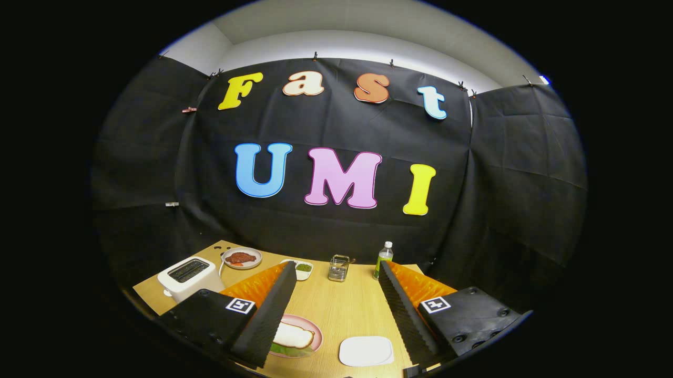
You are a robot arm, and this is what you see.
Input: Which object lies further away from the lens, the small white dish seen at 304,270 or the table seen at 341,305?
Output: the small white dish
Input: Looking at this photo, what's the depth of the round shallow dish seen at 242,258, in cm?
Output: 67 centimeters
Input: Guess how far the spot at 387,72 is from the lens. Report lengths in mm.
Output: 738 millimeters
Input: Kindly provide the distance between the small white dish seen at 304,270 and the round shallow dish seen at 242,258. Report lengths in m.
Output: 0.31 meters
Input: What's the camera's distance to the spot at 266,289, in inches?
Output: 4 inches
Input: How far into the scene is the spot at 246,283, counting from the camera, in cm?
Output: 9 centimeters
